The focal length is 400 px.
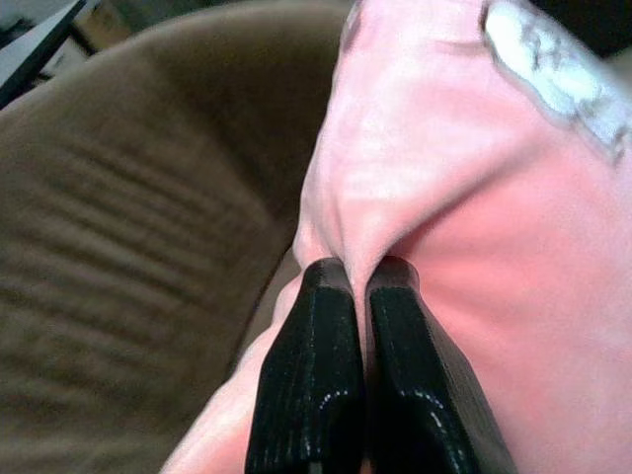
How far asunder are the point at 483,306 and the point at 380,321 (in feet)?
0.13

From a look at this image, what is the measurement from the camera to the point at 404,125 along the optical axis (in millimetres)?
117

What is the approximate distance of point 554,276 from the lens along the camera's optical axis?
0.326 feet

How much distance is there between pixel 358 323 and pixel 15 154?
498 mm

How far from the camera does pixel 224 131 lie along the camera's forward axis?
509 millimetres

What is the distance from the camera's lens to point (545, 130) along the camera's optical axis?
0.12m

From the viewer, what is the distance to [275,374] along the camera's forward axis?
6.3 cm

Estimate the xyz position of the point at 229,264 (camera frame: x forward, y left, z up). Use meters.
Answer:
(0.537, 0.119, -0.039)

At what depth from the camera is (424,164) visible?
10.5cm

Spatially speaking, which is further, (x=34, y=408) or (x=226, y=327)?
(x=226, y=327)

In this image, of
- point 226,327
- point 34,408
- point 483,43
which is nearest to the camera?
point 483,43

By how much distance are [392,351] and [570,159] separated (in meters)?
0.09

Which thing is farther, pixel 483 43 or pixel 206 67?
pixel 206 67

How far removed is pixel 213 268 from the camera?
524 mm

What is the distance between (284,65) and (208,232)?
0.740 feet

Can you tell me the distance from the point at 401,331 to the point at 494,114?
0.08m

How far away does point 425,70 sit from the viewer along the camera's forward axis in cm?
12.9

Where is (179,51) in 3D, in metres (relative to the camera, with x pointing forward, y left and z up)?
(0.470, 0.163, 0.214)

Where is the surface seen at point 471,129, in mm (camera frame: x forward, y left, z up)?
(113, -43, 29)

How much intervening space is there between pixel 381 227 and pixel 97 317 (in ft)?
1.46

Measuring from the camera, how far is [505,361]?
9.2 cm

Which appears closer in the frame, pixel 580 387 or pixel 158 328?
pixel 580 387

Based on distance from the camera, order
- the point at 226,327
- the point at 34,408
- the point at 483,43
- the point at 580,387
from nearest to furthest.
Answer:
the point at 580,387 → the point at 483,43 → the point at 34,408 → the point at 226,327
